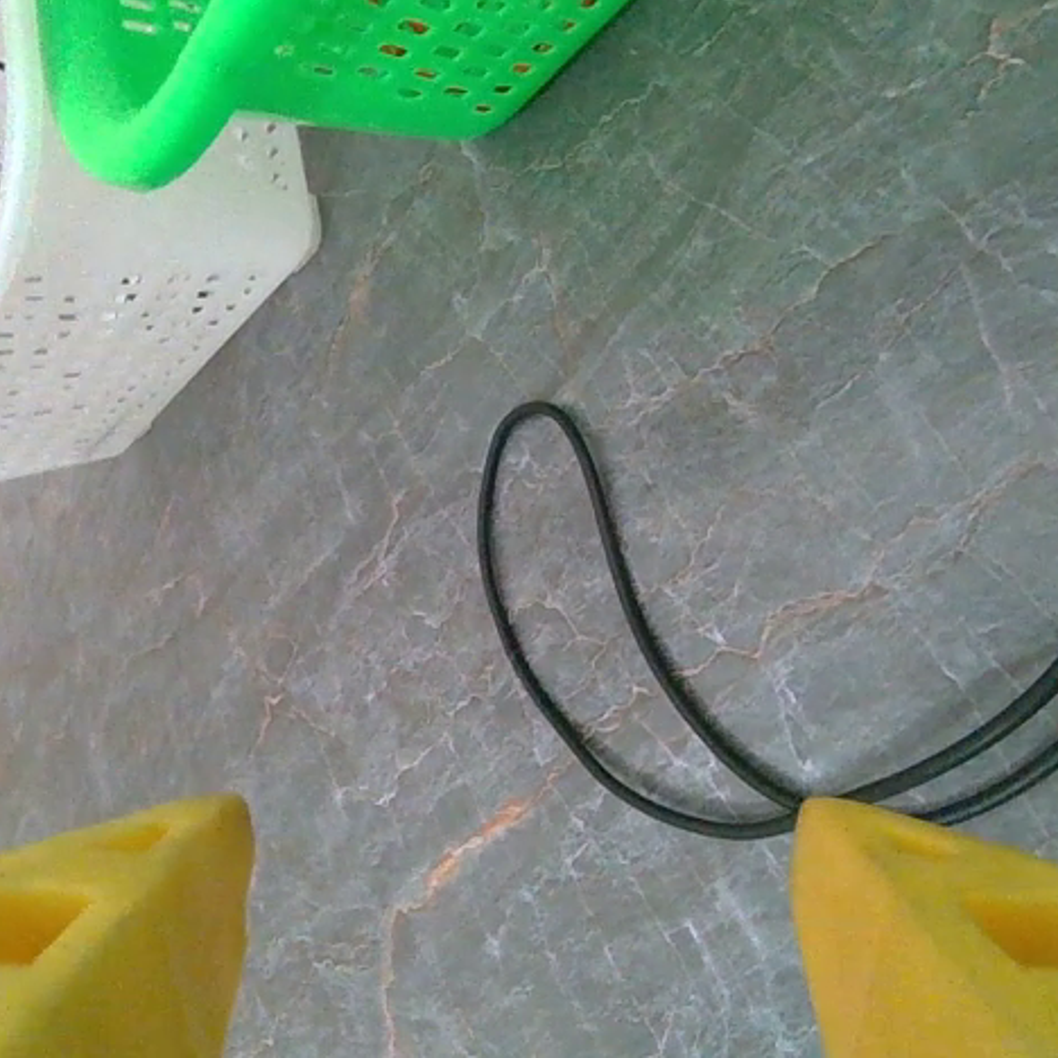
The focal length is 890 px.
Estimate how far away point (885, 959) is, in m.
0.072
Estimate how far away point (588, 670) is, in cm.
21.2
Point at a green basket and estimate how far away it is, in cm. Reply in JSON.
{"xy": [154, 53], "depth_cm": 21.3}
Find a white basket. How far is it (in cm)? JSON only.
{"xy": [32, 306], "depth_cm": 23.4}
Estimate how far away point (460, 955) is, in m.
0.243
